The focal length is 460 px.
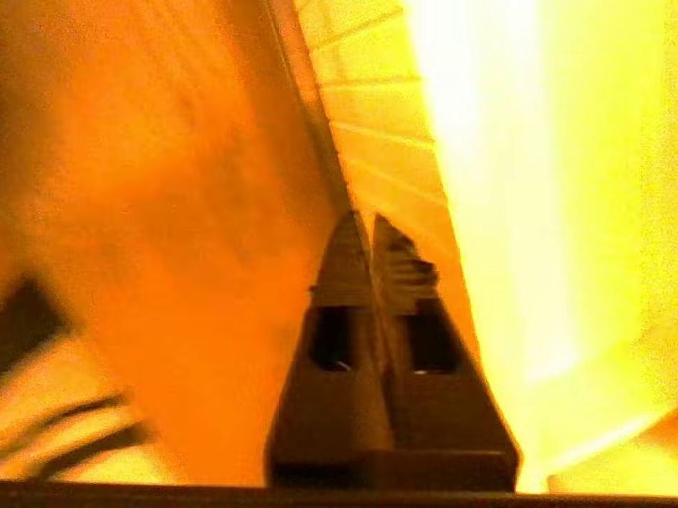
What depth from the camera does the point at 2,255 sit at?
0.500m

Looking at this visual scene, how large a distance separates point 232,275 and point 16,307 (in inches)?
9.89

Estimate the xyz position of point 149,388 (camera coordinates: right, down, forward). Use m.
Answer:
(-0.252, 0.179, 0.593)

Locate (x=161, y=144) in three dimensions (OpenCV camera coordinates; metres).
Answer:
(-0.207, -0.127, 0.522)

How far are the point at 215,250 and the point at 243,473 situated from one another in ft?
1.149

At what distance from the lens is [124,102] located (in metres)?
0.499

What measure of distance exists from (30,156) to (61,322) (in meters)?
0.197

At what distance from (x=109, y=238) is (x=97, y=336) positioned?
12.6 centimetres

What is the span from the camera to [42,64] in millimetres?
459

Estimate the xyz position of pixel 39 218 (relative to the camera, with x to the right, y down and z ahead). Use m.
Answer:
(-0.336, -0.040, 0.496)

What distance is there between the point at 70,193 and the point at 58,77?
12.4cm

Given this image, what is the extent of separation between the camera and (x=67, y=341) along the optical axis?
543mm

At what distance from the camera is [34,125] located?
0.471 metres

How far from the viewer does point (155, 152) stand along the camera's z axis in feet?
1.713

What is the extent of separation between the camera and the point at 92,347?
554 mm

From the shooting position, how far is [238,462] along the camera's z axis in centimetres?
67.0

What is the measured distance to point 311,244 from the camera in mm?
615

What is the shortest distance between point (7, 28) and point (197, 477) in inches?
23.51
